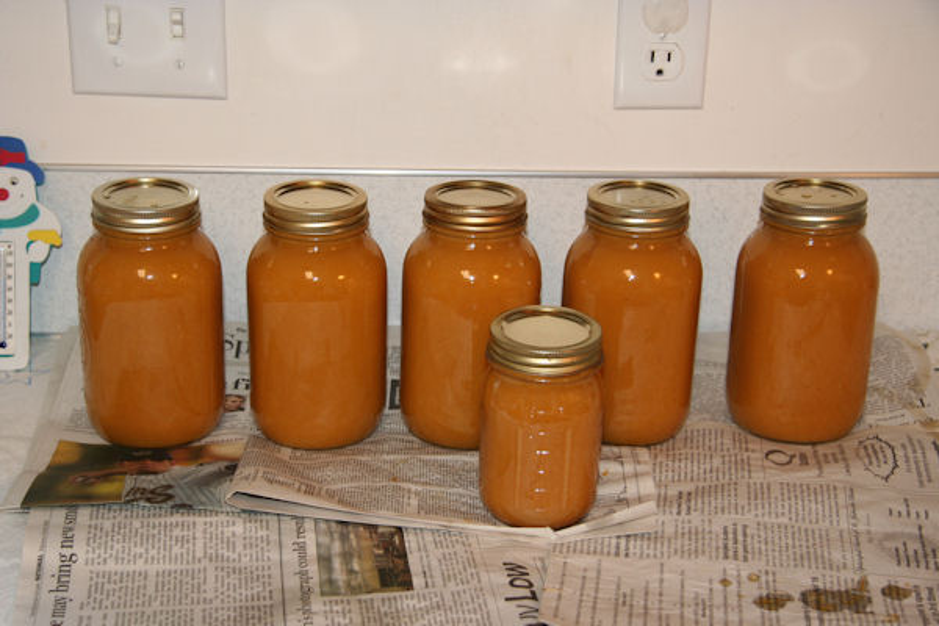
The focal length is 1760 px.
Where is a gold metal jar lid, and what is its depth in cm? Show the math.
Position in the image: (545, 341)
Opposite edges: (489, 340), (600, 343)
Size in pixels = sqrt((600 - 489)^2 + (343 - 340)^2) = 111 px
Actual size: about 7.0 cm
Depth = focal length * actual size / size in pixels = 1760 * 7.0 / 111 = 111.0 cm
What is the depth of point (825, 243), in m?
1.199
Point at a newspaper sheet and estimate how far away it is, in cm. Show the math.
Position in the image: (424, 482)
Opposite edges: (240, 470), (653, 498)
Size in pixels = sqrt((653 - 240)^2 + (498 - 470)^2) = 414 px
Actual size: about 27.6 cm
Depth = focal length * actual size / size in pixels = 1760 * 27.6 / 414 = 117.3 cm
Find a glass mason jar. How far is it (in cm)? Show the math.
Position in the image: (460, 302)
Opposite edges: (429, 440), (485, 180)
Size in pixels = sqrt((485 - 429)^2 + (440 - 180)^2) = 266 px
Actual size: about 18.1 cm
Depth = focal length * actual size / size in pixels = 1760 * 18.1 / 266 = 119.8 cm
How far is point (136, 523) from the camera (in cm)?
111.8
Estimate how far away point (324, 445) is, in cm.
121.8
